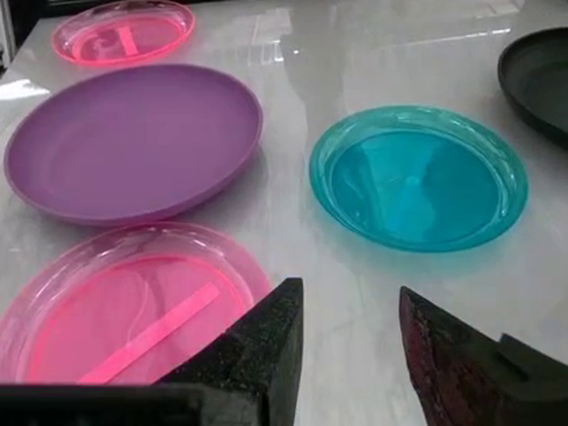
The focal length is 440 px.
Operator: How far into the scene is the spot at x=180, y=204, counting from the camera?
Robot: 0.297m
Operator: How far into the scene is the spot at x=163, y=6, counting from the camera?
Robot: 0.546m
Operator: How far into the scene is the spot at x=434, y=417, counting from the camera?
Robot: 0.081m
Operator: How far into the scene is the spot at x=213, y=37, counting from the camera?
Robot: 0.505m
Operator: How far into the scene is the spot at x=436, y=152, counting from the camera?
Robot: 0.347m
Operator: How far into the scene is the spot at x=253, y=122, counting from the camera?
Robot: 0.355m
